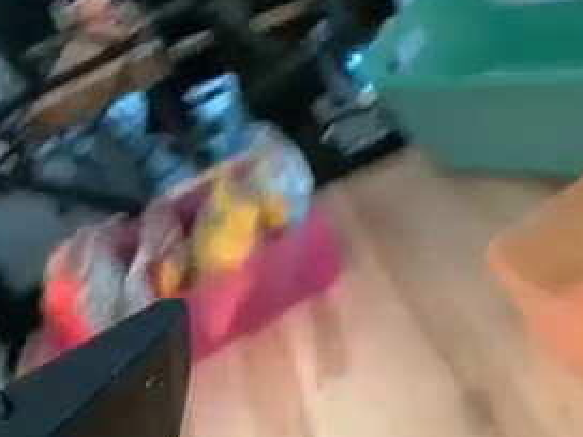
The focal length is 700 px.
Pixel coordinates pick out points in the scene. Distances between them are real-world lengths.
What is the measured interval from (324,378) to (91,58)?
1499mm

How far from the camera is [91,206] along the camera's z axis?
2.345 feet

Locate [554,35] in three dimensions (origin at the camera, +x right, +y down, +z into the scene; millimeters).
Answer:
(251, -175, 648)

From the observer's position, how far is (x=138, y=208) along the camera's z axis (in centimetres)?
71.9

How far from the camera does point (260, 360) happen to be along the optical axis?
555 mm

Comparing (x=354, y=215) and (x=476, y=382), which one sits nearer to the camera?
(x=476, y=382)

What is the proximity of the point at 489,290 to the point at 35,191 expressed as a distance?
0.443 meters

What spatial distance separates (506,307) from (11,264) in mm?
532

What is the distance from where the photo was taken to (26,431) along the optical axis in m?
0.068

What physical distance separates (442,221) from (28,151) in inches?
57.65

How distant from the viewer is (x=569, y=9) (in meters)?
0.625

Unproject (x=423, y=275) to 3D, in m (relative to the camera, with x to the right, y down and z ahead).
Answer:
(0.105, 0.045, 0.548)

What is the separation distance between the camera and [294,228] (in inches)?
22.38

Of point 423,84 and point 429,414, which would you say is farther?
point 423,84

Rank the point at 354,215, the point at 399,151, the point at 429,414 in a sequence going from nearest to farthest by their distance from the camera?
the point at 429,414, the point at 354,215, the point at 399,151

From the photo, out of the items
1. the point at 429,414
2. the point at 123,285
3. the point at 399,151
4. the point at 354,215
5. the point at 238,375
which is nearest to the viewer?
the point at 429,414

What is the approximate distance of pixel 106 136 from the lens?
5.854 feet

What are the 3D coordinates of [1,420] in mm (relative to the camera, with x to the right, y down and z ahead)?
(-28, 20, 70)

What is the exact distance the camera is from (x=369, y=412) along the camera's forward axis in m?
0.458

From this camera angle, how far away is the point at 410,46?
2.212 feet

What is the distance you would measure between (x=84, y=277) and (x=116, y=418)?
0.541 metres

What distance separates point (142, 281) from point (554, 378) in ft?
1.079

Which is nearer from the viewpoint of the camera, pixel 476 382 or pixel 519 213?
pixel 476 382
